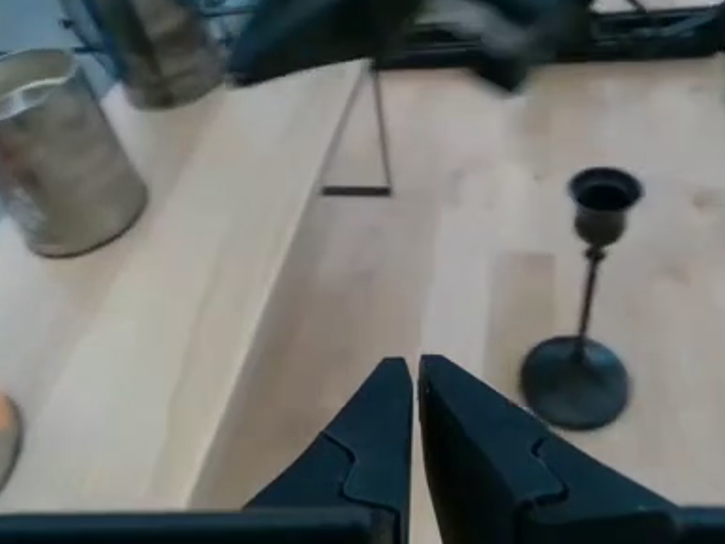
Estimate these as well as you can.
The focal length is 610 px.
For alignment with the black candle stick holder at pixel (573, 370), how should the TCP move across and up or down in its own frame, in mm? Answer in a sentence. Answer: In the gripper frame, pointing the fingers straight at the black candle stick holder at pixel (573, 370) calls for a shift of 133 mm to the right and 138 mm down.
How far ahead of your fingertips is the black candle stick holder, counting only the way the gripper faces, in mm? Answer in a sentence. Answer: Measured along the approach axis, the fingertips are short of the black candle stick holder by 249 mm.
